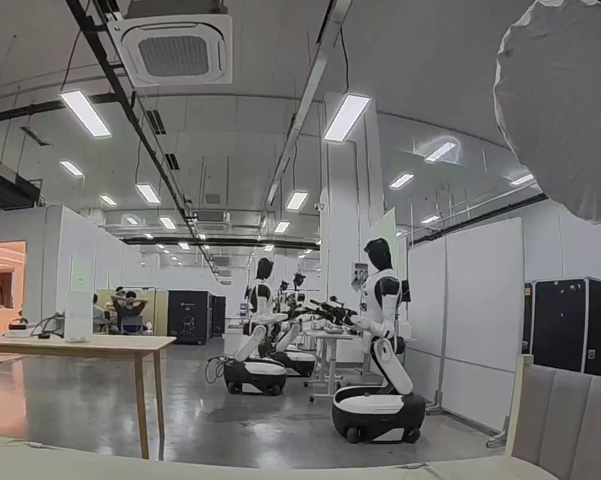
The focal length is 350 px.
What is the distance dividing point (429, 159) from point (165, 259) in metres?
6.779

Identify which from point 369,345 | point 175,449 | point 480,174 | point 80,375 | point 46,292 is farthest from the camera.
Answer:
point 480,174

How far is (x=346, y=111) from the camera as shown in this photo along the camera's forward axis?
14.117 ft

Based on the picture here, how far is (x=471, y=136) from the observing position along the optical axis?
7.567m

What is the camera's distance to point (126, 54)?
108.71 inches

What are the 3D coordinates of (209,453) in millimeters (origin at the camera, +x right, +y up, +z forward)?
(-578, -1410, 1956)

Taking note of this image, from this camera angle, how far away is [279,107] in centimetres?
684.6

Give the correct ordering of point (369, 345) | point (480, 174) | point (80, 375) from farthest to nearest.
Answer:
point (480, 174)
point (80, 375)
point (369, 345)

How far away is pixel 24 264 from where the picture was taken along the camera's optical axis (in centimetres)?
562.7

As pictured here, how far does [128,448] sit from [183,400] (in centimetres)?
145.2

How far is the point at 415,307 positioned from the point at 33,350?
12.359 ft

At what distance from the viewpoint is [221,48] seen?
9.620 ft

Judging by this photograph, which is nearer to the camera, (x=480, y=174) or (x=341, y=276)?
(x=341, y=276)

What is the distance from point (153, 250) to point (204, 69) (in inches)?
231.87

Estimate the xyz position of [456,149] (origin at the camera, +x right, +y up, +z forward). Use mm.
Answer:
(3714, 2301, 7915)

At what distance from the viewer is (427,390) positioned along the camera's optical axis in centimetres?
338.2

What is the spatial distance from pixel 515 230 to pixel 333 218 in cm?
392.6

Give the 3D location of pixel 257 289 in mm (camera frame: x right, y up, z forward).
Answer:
(-466, -539, 3794)

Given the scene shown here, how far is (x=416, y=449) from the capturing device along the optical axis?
2152 mm

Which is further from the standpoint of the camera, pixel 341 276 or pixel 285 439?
pixel 341 276

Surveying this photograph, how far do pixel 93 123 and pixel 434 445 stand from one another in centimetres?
519.5

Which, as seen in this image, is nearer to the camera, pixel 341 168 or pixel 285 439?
pixel 285 439

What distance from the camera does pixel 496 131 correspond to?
7.047m
